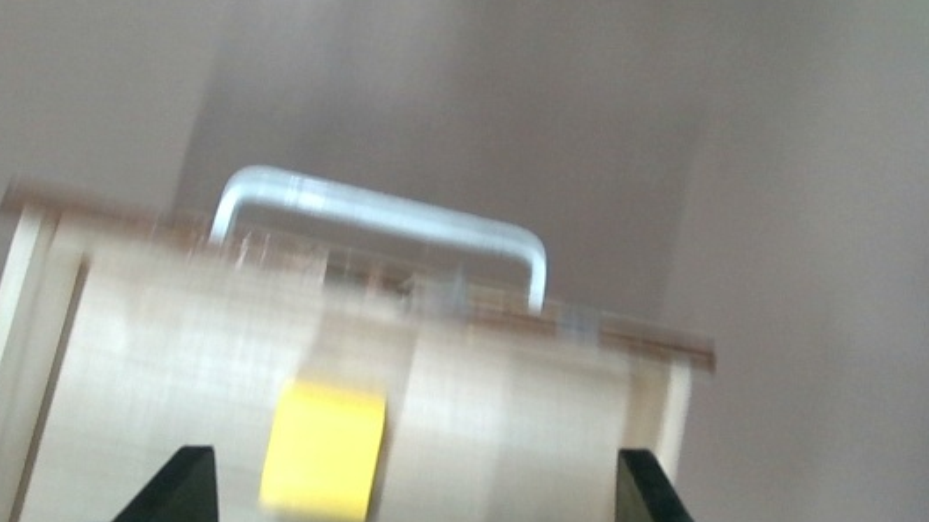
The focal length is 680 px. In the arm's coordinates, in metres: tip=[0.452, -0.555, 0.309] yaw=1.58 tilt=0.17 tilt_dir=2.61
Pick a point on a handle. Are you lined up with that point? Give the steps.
Handle: at (345, 206)
Where the gripper would land: (408, 364)
Gap right in the image ≈ -0.041 m
Gap up in the image ≈ 0.096 m
Image right, in the arm's axes = (cos(yaw), sin(yaw)) = (cos(1.58), sin(1.58)) = (-0.009, 1.000)
Image up, in the arm's axes = (-sin(yaw), cos(yaw)) = (-1.000, -0.009)
Move = gap right * image right + gap up * image up = -0.041 * (-0.009, 1.000) + 0.096 * (-1.000, -0.009) = (-0.096, -0.042) m
Target = tip + move = (0.452, -0.555) + (-0.096, -0.042) = (0.356, -0.597) m
Length of the move = sqrt((-0.096)^2 + (-0.042)^2) = 0.105 m
Lined up (within 0.02 m)? 0.105 >= 0.02, so no
